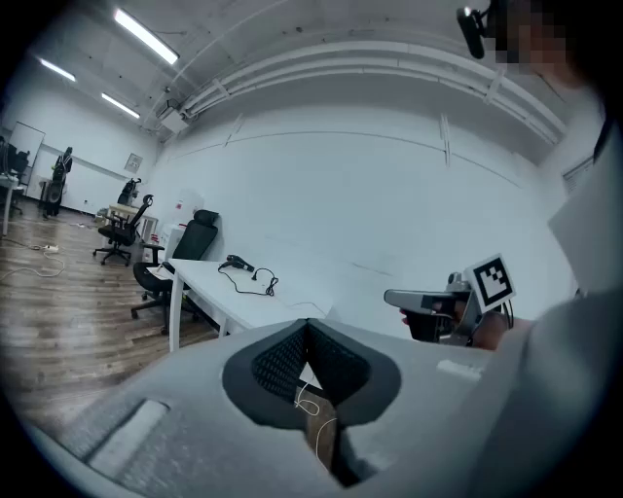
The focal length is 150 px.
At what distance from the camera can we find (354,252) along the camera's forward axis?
3.169ft

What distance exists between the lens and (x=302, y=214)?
112.4 cm

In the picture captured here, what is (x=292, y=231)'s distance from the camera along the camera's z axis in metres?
1.130

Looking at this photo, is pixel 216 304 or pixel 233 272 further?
pixel 233 272

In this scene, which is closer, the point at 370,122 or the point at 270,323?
the point at 270,323

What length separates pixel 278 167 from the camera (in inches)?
50.10

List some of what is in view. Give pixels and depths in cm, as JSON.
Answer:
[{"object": "dryer", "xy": [236, 262], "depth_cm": 106.5}]

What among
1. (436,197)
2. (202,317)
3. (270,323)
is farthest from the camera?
(202,317)

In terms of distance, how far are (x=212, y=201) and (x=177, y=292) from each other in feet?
3.983

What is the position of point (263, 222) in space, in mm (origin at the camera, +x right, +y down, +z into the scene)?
(-409, -219, 1230)

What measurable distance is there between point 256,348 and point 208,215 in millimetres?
1710

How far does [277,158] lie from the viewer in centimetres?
129.6

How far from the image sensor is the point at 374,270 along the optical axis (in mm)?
911

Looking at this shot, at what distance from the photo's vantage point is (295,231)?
1122 mm

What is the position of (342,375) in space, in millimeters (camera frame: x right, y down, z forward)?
(17, 70, 64)

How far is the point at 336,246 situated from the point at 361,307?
0.449 m

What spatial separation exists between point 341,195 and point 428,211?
2.097 ft

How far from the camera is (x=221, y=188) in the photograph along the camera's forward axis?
59.15 inches
